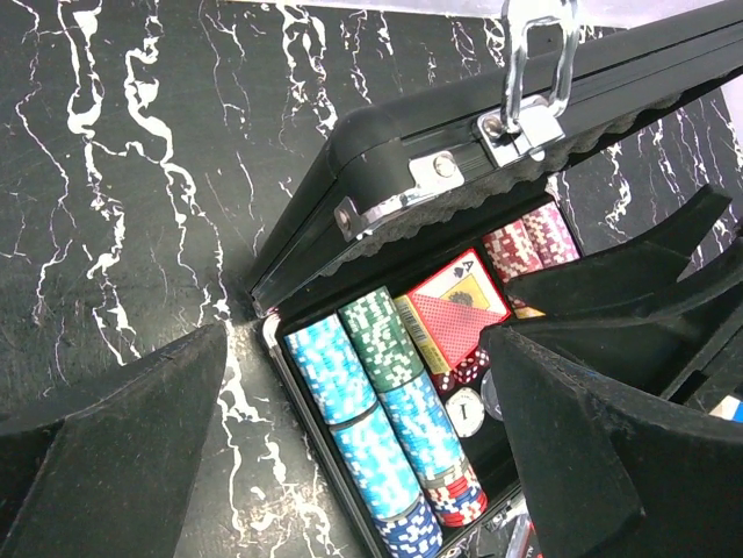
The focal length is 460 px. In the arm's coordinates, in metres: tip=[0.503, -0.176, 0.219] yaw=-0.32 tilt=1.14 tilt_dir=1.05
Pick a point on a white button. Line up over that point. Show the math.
White button: pixel (466, 408)
Going straight down, the gripper lands at: (253, 363)
Error right in the picture: about 0.173 m
Error up in the picture: about -0.033 m
Picture right, in the arm's axes = (cos(yaw), sin(yaw)) = (cos(-0.32), sin(-0.32)) = (0.949, -0.315)
Picture up, in the arm's axes = (-sin(yaw), cos(yaw)) = (0.315, 0.949)
Move = error right * picture right + error up * picture up = 0.173 * (0.949, -0.315) + (-0.033) * (0.315, 0.949) = (0.154, -0.086) m
Target = tip + move = (0.503, -0.176) + (0.154, -0.086) = (0.657, -0.262) m
Distance to move = sqrt(0.154^2 + (-0.086)^2) = 0.176 m
Lined up before the move (within 0.02 m)? 0.176 >= 0.02, so no
